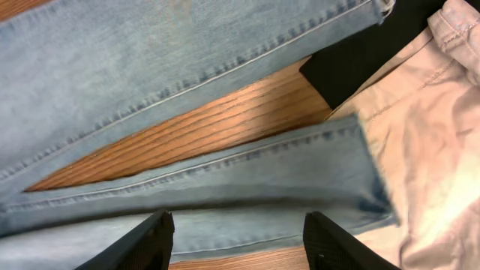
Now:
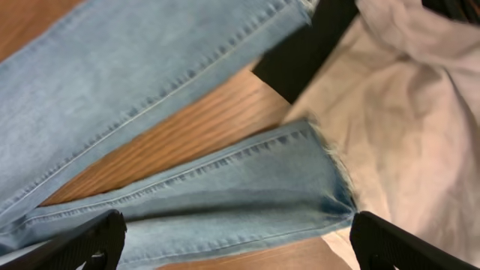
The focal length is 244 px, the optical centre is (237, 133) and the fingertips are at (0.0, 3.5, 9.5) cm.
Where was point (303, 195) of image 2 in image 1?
[338, 193]
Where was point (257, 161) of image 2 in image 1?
[294, 156]
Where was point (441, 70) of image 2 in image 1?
out of view
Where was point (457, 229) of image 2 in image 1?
[476, 243]
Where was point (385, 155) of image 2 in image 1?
[418, 167]
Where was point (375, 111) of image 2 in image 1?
[417, 125]
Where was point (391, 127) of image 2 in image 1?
[431, 141]
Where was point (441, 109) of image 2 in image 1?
out of view
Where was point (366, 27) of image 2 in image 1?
[432, 42]
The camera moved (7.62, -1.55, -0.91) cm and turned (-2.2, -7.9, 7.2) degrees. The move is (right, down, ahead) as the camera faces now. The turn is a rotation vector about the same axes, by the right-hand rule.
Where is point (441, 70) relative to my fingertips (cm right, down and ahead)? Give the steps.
Same point in image 1: out of view, so can't triangulate
Depth ≈ 18.4 cm
Right of the camera ≈ 15.6 cm
Down from the camera ≈ -4.9 cm
Offset = (right, down, depth) - fingertips = (15.6, -4.9, 18.4) - (0.0, 3.5, 9.5) = (15.6, -8.4, 8.9) cm
Between the fingers? no
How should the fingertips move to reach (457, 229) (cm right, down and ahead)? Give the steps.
Same point in image 1: (476, 243)
Lens distortion: small
With the camera's turn undone = (476, 243) rotated by (2.2, 7.9, -7.2) degrees = (562, 212)
Shift in x = 562 - 457 = 105 px
Pixels from centre = 562 - 237 = 325 px
Depth = (focal length · move right - pixels from centre · move ahead) / shift = (244 · 7.62 - 325 · (-0.91)) / 105 = (1859.28 - (-295.75)) / 105 = 2155.03 / 105 = 20.5 cm
Right of the camera ≈ 18.6 cm
Down from the camera ≈ 8.2 cm
Offset = (right, down, depth) - fingertips = (18.6, 8.2, 20.5) - (0.0, 3.5, 9.5) = (18.6, 4.7, 11.0) cm
Between the fingers? no
